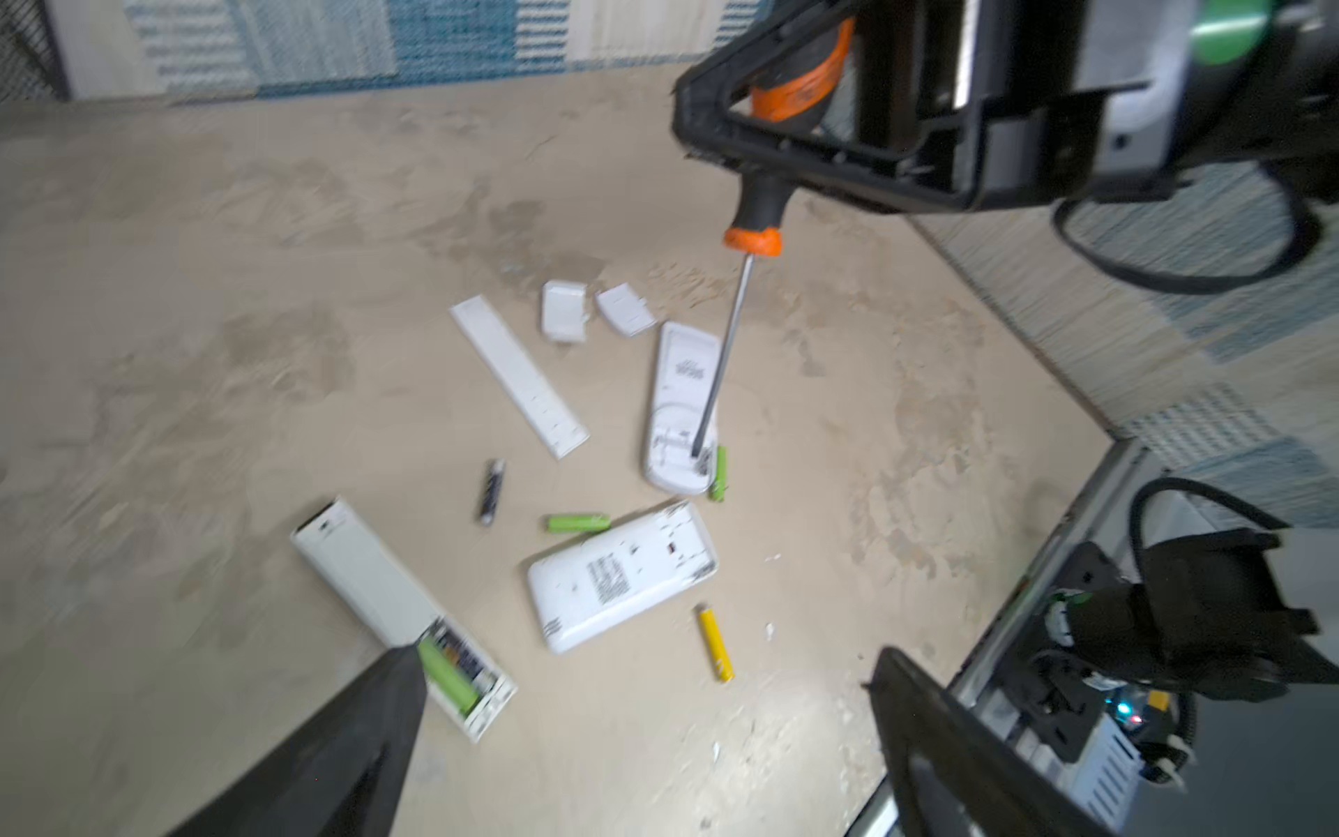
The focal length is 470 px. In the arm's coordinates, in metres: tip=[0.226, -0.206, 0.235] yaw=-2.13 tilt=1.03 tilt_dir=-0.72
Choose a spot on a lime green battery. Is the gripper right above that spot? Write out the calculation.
Lime green battery: pixel (448, 670)
Spot straight below the gripper: (542, 696)
Gap right in the image ~ -0.053 m
Gap up in the image ~ 0.012 m
Image right, in the arm's axes = (cos(yaw), sin(yaw)) = (cos(-2.13), sin(-2.13)) = (-0.531, -0.848)
Image up, in the arm's axes = (-sin(yaw), cos(yaw)) = (0.848, -0.531)
Move = gap right * image right + gap up * image up = -0.053 * (-0.531, -0.848) + 0.012 * (0.848, -0.531) = (0.038, 0.039) m
Target = tip + move = (0.226, -0.206) + (0.038, 0.039) = (0.264, -0.167) m
Length of the move = sqrt(0.038**2 + 0.039**2) = 0.054 m
Lined up (within 0.02 m)? 0.054 >= 0.02, so no
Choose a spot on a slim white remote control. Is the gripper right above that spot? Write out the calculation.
Slim white remote control: pixel (377, 579)
Spot straight below the gripper: (542, 696)
Gap right in the image ~ -0.099 m
Gap up in the image ~ 0.053 m
Image right, in the arm's axes = (cos(yaw), sin(yaw)) = (cos(-2.13), sin(-2.13)) = (-0.531, -0.848)
Image up, in the arm's axes = (-sin(yaw), cos(yaw)) = (0.848, -0.531)
Move = gap right * image right + gap up * image up = -0.099 * (-0.531, -0.848) + 0.053 * (0.848, -0.531) = (0.098, 0.056) m
Target = tip + move = (0.226, -0.206) + (0.098, 0.056) = (0.324, -0.150) m
Length of the move = sqrt(0.098**2 + 0.056**2) = 0.113 m
Lined up (within 0.02 m)? 0.113 >= 0.02, so no
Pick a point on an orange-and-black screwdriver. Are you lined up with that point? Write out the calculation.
Orange-and-black screwdriver: pixel (757, 209)
Spot straight below the gripper: (542, 696)
Gap right in the image ~ 0.034 m
Gap up in the image ~ 0.121 m
Image right, in the arm's axes = (cos(yaw), sin(yaw)) = (cos(-2.13), sin(-2.13)) = (-0.531, -0.848)
Image up, in the arm's axes = (-sin(yaw), cos(yaw)) = (0.848, -0.531)
Move = gap right * image right + gap up * image up = 0.034 * (-0.531, -0.848) + 0.121 * (0.848, -0.531) = (0.085, -0.093) m
Target = tip + move = (0.226, -0.206) + (0.085, -0.093) = (0.311, -0.299) m
Length of the move = sqrt(0.085**2 + (-0.093)**2) = 0.126 m
Lined up (within 0.02 m)? 0.126 >= 0.02, so no
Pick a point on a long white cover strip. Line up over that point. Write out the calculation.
Long white cover strip: pixel (518, 376)
Spot straight below the gripper: (542, 696)
Gap right in the image ~ -0.040 m
Gap up in the image ~ 0.204 m
Image right, in the arm's axes = (cos(yaw), sin(yaw)) = (cos(-2.13), sin(-2.13)) = (-0.531, -0.848)
Image up, in the arm's axes = (-sin(yaw), cos(yaw)) = (0.848, -0.531)
Move = gap right * image right + gap up * image up = -0.040 * (-0.531, -0.848) + 0.204 * (0.848, -0.531) = (0.194, -0.074) m
Target = tip + move = (0.226, -0.206) + (0.194, -0.074) = (0.420, -0.280) m
Length of the move = sqrt(0.194**2 + (-0.074)**2) = 0.208 m
Lined up before the move (within 0.02 m)? 0.208 >= 0.02, so no
